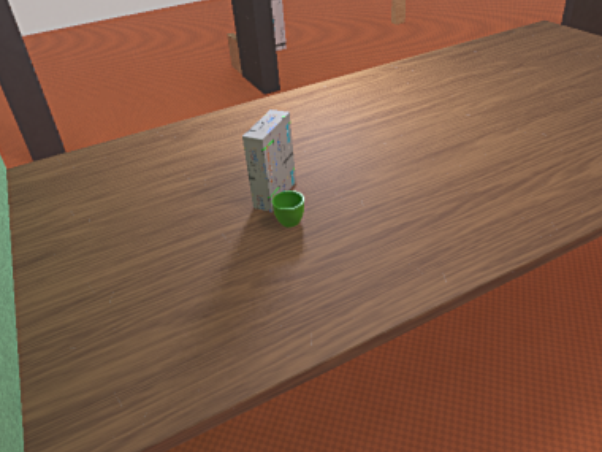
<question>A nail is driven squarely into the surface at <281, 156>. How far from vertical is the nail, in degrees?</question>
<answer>90°</answer>
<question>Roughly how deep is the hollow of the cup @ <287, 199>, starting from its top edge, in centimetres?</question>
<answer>5.0 cm</answer>
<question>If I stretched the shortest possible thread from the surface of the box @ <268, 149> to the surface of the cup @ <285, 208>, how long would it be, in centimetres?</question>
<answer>2.1 cm</answer>
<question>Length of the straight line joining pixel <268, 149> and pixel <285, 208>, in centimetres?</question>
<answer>13.5 cm</answer>
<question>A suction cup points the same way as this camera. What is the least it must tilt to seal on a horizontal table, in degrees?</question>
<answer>52°</answer>
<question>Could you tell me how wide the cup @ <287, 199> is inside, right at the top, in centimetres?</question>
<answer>6.2 cm</answer>
